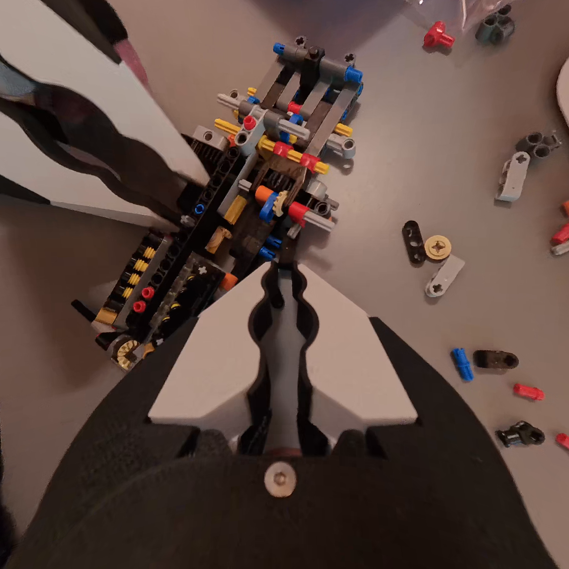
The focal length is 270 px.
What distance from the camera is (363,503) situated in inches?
1.80

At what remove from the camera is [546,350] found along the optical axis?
0.13 metres

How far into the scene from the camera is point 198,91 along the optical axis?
0.600ft

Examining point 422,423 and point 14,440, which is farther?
point 14,440

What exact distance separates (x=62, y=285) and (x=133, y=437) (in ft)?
0.57

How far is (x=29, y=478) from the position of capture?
169 millimetres

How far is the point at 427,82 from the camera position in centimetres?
15.8

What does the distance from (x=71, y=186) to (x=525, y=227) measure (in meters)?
0.22

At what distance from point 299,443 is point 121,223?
0.17 m

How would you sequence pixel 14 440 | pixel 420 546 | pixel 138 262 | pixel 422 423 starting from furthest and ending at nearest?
pixel 14 440 → pixel 138 262 → pixel 422 423 → pixel 420 546

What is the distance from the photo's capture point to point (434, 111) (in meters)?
0.15

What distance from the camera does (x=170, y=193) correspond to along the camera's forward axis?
17.7 cm

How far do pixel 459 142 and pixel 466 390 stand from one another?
0.13 metres

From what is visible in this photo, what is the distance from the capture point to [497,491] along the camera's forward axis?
2.01 inches

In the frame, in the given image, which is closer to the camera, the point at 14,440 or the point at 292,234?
the point at 292,234

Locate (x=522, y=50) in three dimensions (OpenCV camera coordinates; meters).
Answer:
(0.128, -0.126, 0.150)

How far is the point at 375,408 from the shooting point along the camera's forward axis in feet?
0.21

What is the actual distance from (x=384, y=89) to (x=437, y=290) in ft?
0.39

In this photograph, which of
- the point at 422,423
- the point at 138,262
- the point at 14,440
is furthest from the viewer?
the point at 14,440

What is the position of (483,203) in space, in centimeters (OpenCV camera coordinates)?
(10.5, -4.3, 14.5)

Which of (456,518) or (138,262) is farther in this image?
(138,262)

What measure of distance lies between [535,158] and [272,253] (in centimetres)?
13.9

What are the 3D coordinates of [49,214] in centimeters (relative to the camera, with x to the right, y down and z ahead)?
(-16.5, -4.9, 19.1)
